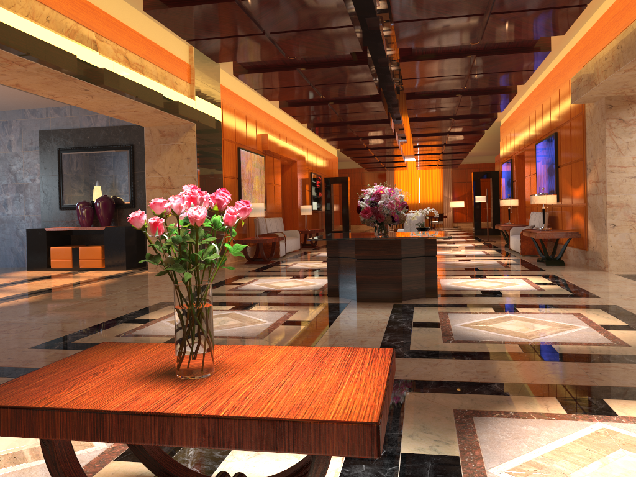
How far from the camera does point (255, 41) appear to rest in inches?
282

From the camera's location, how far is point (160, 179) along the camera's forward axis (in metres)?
10.3

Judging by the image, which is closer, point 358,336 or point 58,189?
point 358,336

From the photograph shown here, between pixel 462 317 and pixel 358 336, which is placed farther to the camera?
pixel 462 317

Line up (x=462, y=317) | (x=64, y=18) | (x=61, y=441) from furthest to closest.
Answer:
(x=64, y=18), (x=462, y=317), (x=61, y=441)

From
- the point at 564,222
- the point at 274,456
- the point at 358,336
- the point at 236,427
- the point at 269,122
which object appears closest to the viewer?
the point at 236,427

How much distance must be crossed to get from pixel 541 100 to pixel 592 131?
400cm

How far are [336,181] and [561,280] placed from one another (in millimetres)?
15217

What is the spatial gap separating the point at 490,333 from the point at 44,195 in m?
10.5

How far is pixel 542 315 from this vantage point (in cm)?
528

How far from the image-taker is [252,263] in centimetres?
1149

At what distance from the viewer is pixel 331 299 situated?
654 cm

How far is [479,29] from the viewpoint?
689 centimetres

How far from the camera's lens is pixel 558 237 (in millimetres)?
9393

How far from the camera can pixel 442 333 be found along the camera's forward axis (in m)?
4.59

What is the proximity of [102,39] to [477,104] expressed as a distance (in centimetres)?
773

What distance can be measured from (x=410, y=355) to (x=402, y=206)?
10.1 feet

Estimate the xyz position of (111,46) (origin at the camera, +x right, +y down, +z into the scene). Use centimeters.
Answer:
(-286, -235, 761)

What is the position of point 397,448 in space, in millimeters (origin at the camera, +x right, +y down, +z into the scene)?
(345, 1008, 2395)

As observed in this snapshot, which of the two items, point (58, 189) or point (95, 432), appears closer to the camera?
point (95, 432)

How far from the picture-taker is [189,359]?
5.46ft

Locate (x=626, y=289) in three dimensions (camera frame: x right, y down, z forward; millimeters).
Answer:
(3786, 898, 6743)

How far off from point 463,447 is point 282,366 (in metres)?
1.08
